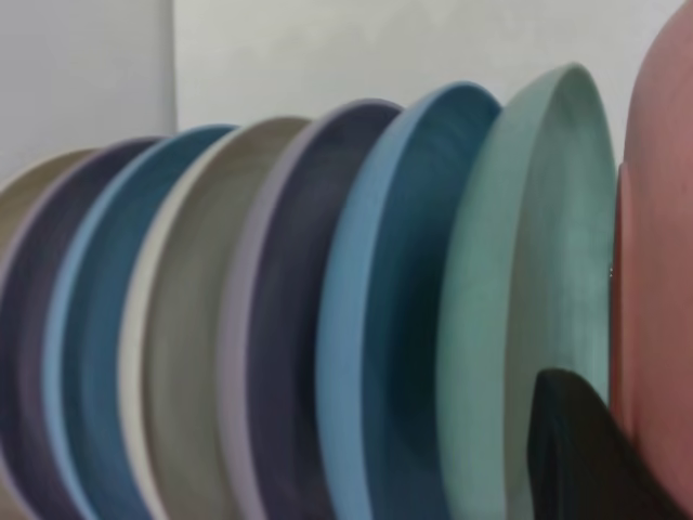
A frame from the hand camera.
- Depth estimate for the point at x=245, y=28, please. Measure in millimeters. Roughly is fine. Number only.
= 438
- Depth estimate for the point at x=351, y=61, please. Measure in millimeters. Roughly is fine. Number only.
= 403
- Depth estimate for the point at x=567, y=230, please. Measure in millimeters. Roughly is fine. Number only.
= 307
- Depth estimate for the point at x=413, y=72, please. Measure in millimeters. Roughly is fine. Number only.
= 386
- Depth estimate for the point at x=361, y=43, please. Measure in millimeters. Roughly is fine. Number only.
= 400
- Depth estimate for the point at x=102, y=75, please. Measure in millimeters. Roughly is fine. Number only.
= 487
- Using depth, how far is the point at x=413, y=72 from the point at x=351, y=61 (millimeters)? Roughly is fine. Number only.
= 41
